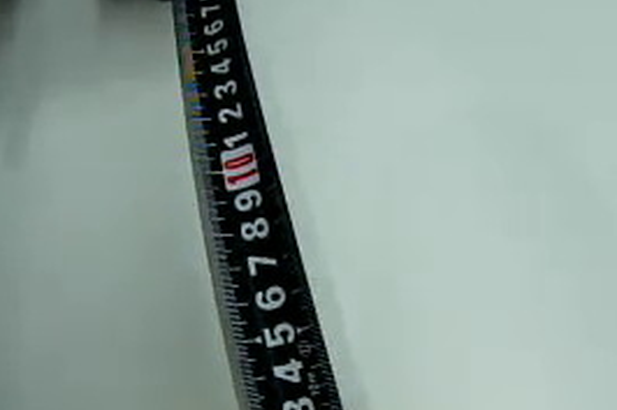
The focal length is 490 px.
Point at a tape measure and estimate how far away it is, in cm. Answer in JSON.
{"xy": [272, 332], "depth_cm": 11.9}
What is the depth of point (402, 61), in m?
0.169
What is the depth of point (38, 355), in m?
0.137
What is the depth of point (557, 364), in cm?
13.7
